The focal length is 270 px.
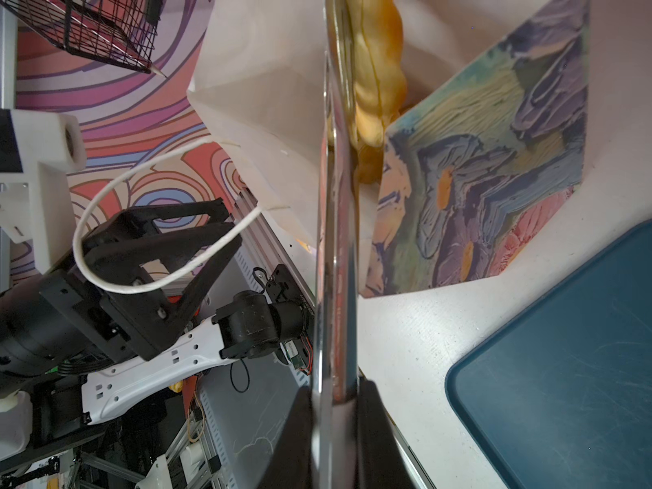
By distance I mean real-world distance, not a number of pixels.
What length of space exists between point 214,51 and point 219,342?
321mm

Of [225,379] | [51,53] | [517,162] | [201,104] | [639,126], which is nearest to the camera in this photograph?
[517,162]

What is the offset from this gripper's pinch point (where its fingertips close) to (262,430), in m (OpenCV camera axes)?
(-0.133, 0.305, 0.470)

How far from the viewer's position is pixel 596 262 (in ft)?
0.790

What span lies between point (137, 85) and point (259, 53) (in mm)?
316

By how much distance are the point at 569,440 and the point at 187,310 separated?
34.9 centimetres

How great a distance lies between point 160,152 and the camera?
0.494m

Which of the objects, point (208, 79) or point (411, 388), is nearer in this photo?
point (208, 79)

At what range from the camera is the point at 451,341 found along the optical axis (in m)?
0.327

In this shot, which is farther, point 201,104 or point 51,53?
point 51,53

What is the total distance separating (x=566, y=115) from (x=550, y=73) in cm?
3.6

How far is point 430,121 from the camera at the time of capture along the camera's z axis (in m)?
0.092

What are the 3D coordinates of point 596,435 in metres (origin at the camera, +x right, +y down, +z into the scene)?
(0.240, 0.158, 0.236)

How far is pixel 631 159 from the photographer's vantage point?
0.756ft

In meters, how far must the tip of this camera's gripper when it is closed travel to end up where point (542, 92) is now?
0.132

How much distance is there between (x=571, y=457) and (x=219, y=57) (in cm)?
43.6

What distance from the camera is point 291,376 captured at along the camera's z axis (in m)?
0.511

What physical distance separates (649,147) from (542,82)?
231 mm

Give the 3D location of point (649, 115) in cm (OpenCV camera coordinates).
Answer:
(27.3, -10.1, 22.4)

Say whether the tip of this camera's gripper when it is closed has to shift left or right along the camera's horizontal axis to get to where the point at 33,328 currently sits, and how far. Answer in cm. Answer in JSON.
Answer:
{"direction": "left", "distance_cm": 18.0}

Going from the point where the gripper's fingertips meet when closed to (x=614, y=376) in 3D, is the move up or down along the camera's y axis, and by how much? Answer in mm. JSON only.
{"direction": "down", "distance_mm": 56}

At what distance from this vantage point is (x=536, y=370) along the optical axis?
0.878ft

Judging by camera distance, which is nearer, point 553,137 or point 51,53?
point 553,137

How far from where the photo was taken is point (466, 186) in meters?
0.126

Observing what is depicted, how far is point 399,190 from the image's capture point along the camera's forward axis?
0.099m

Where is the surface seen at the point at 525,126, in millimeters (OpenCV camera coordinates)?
(85, -46, 114)

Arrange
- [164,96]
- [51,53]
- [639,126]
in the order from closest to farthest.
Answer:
[639,126] → [51,53] → [164,96]
